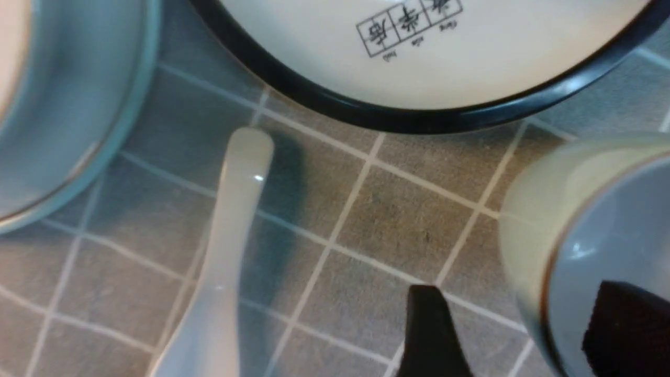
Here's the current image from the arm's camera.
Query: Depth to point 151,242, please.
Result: 7.8 in
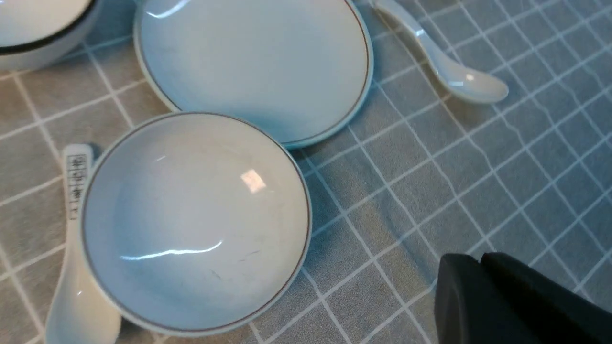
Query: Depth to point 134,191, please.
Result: 11.2 in
